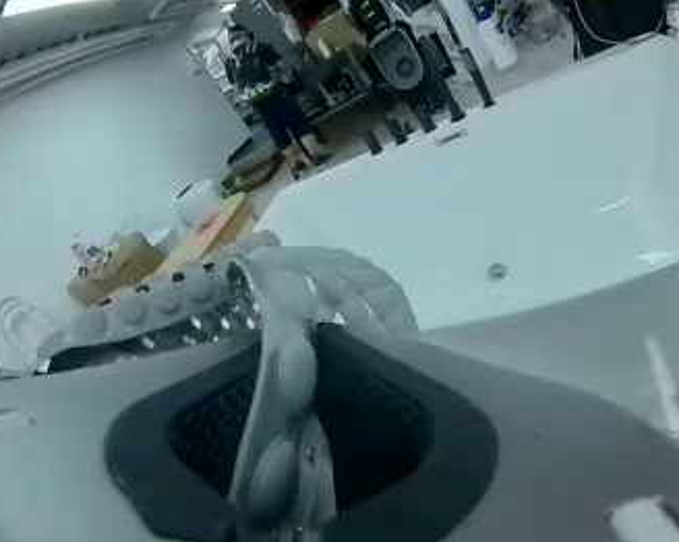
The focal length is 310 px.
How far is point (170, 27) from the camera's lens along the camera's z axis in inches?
118.38

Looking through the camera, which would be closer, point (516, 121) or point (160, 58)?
point (516, 121)

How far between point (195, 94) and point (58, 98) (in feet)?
6.277

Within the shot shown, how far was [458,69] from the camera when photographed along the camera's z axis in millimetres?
2144

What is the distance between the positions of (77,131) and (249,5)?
231.6 centimetres

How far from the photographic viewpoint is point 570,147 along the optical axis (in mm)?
664

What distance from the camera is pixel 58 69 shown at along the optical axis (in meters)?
1.983

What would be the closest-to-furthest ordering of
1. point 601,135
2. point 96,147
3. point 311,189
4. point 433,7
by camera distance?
point 601,135 < point 311,189 < point 433,7 < point 96,147

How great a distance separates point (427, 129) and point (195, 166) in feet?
11.696

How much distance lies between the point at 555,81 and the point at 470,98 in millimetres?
1585

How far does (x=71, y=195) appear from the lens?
2329 millimetres

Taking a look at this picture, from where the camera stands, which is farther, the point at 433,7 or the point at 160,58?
the point at 160,58

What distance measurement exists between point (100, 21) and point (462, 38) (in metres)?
3.896

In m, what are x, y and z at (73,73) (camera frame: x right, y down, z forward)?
(-2.852, -1.891, 2.180)

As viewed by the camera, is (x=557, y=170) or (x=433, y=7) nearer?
(x=557, y=170)

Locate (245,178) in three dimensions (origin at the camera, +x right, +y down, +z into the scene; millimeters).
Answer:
(-1175, -1108, 3651)

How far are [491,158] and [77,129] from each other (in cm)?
358.0

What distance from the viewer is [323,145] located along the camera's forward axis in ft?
10.650

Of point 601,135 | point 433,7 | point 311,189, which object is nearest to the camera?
point 601,135

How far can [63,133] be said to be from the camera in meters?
2.197

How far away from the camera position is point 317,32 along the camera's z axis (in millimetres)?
2461

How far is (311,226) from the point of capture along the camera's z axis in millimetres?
1122

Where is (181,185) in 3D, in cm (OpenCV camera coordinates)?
(-192.8, -96.4, 341.7)
